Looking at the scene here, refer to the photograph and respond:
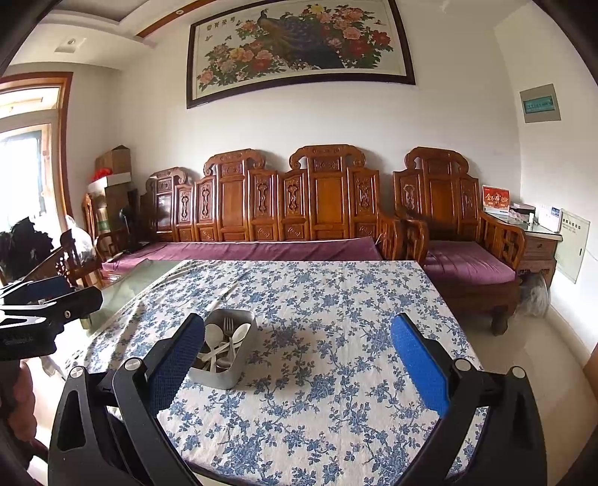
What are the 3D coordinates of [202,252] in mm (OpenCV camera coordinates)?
(-651, 3, 1477)

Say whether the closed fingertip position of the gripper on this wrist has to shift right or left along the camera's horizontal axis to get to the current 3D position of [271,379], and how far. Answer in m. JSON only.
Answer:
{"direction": "left", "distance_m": 0.054}

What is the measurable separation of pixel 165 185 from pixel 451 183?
2.334 meters

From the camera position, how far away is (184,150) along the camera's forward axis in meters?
1.678

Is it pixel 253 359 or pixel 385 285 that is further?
pixel 385 285

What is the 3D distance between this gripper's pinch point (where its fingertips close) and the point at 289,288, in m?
0.639

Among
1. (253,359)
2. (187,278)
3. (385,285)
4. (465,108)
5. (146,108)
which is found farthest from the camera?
(146,108)

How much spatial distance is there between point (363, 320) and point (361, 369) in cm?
16.9

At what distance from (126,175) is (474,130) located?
3069 mm

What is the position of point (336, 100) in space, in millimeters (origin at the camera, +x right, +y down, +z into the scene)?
(276, -1078, 1362)

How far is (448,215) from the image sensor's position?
1357mm

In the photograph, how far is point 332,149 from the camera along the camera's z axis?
1.455m

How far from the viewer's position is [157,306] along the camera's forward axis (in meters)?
0.667

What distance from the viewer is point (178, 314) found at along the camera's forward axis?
2.061 ft

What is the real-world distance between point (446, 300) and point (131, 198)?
8.664 feet

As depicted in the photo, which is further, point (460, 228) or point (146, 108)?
point (146, 108)

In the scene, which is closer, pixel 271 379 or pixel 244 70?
pixel 271 379

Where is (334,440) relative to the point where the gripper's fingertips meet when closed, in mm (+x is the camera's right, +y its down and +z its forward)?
(58, 264, 145)

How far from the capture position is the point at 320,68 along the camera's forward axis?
1269 millimetres

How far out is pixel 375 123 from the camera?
1370 mm

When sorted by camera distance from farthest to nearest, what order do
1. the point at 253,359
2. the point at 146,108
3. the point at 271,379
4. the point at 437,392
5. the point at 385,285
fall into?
the point at 146,108 > the point at 385,285 > the point at 253,359 > the point at 271,379 > the point at 437,392

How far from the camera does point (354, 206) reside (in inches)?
58.90

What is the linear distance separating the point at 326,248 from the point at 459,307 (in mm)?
846

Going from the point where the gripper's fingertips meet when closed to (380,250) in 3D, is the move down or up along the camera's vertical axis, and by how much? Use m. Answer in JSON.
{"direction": "up", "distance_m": 0.047}

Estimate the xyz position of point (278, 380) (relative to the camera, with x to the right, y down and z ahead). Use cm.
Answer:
(-3.8, 25.5, 41.0)

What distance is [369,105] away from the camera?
133.2cm

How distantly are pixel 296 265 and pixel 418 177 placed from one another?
111.4cm
